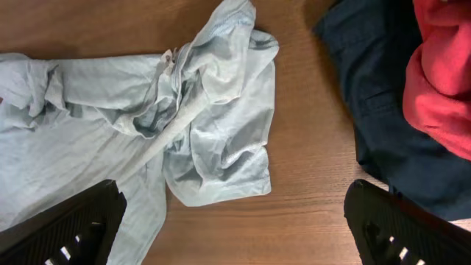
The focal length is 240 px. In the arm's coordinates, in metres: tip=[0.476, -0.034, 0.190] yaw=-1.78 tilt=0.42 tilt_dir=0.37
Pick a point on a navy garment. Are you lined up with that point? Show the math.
Navy garment: pixel (366, 29)
Going straight down, the gripper lands at: (272, 147)
Error right in the picture ≈ 0.084 m
Error up in the picture ≈ 0.116 m
Picture right, in the arm's axes = (cos(yaw), sin(yaw)) = (cos(-1.78), sin(-1.78)) = (-0.208, -0.978)
Picture up, in the arm's axes = (-sin(yaw), cos(yaw)) = (0.978, -0.208)
Move = error right × picture right + error up × picture up = 0.084 × (-0.208, -0.978) + 0.116 × (0.978, -0.208) = (0.096, -0.106) m
Goal = tip + move = (0.476, -0.034) + (0.096, -0.106) = (0.572, -0.140) m
Length of the move = √(0.096² + (-0.106)²) = 0.143 m
Lined up (within 0.02 m)? 0.143 ≥ 0.02, so no
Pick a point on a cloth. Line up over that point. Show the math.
Cloth: pixel (146, 121)
Going straight down, the gripper lands at: (272, 147)
Error right in the picture ≈ -0.156 m
Error up in the picture ≈ 0.030 m
Picture right, in the arm's axes = (cos(yaw), sin(yaw)) = (cos(-1.78), sin(-1.78)) = (-0.208, -0.978)
Picture up, in the arm's axes = (-sin(yaw), cos(yaw)) = (0.978, -0.208)
Move = error right × picture right + error up × picture up = -0.156 × (-0.208, -0.978) + 0.030 × (0.978, -0.208) = (0.062, 0.146) m
Goal = tip + move = (0.476, -0.034) + (0.062, 0.146) = (0.538, 0.112) m
Length of the move = √(0.062² + 0.146²) = 0.159 m
Already lined up (within 0.02 m)? 0.159 ≥ 0.02, so no
